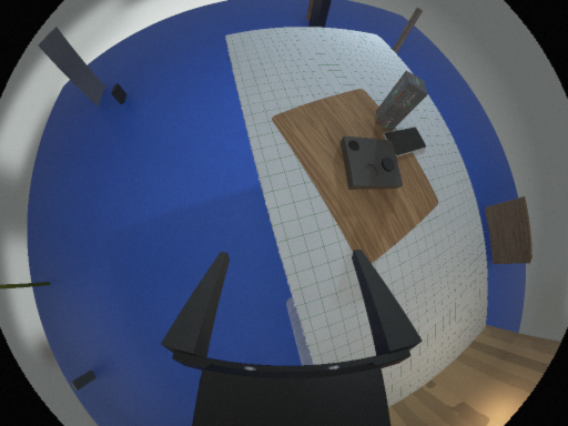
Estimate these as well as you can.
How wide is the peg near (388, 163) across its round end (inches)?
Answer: Roughly 1.3 inches.
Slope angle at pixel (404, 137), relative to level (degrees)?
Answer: Roughly 0°.
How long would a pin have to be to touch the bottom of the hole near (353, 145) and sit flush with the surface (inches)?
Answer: Roughly 0.6 inches.
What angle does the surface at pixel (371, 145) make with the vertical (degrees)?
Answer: Roughly 90°.
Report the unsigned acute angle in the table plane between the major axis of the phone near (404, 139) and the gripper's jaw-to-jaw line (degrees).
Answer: Roughly 20°.
